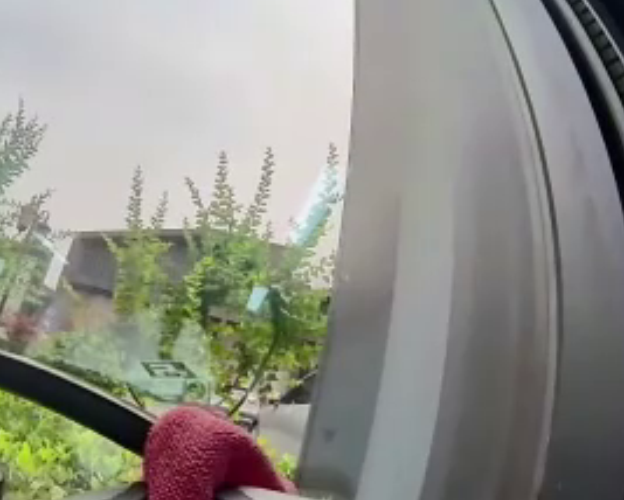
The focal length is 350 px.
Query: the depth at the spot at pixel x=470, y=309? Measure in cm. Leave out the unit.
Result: 31.1
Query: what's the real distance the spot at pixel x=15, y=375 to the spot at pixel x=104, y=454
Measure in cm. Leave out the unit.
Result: 53.9
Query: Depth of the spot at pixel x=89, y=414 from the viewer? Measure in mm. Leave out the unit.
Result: 85
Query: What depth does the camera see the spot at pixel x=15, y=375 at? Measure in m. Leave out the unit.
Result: 0.081
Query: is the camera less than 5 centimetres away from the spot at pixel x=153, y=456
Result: Nope
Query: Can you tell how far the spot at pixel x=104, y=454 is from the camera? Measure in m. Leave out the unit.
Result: 0.454
